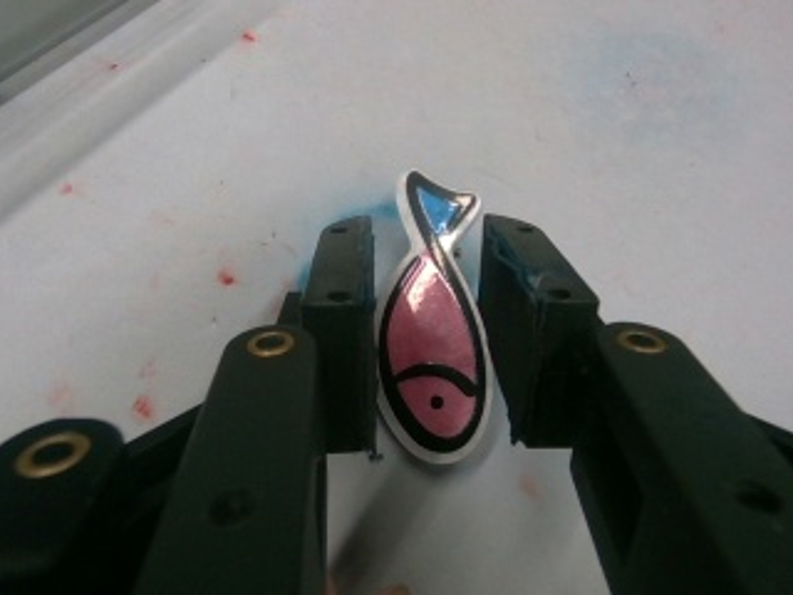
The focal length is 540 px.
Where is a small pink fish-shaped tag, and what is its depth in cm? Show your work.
Pixel: (432, 363)
Opposite edges: (427, 179), (438, 461)
Size in the image = sqrt((438 - 427)^2 + (461 - 179)^2) = 282 px
Real size ≈ 5.3 cm
Distance from the camera = focal length * real size / size in the image = 540 * 5.3 / 282 = 10.1 cm
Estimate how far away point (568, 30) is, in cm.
15.6
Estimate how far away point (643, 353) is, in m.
0.07
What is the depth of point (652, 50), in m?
0.16
